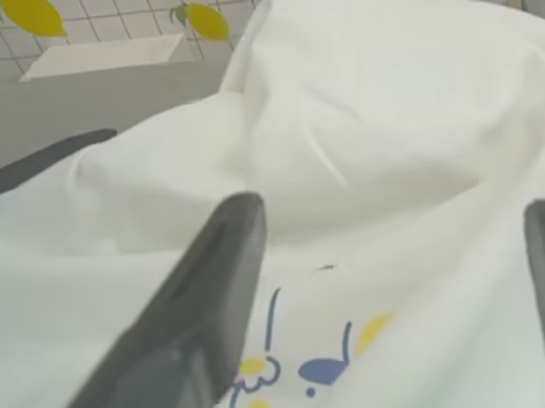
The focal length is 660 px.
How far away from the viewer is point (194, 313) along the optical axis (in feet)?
0.283

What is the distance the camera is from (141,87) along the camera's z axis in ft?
1.230

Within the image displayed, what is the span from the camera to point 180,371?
0.080m

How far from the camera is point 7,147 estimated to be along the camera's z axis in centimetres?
35.5

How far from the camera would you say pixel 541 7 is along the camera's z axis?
86.3cm
